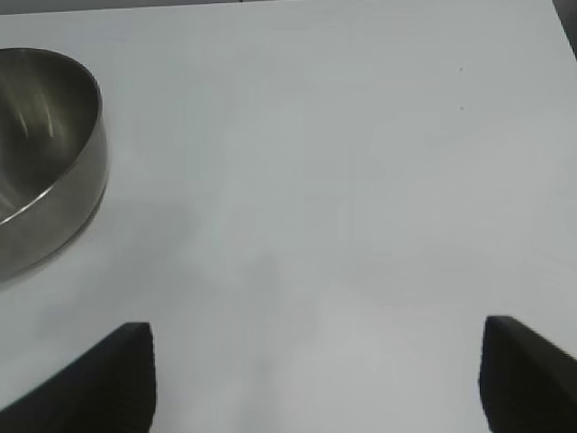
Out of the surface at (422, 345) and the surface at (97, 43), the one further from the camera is the surface at (97, 43).
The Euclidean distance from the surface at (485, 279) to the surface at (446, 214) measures 6.3 centimeters.
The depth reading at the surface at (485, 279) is 37.9 centimeters.
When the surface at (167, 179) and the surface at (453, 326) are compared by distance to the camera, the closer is the surface at (453, 326).
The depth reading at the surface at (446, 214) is 41.8 centimeters.
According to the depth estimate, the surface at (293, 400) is 33.3 centimeters from the camera.
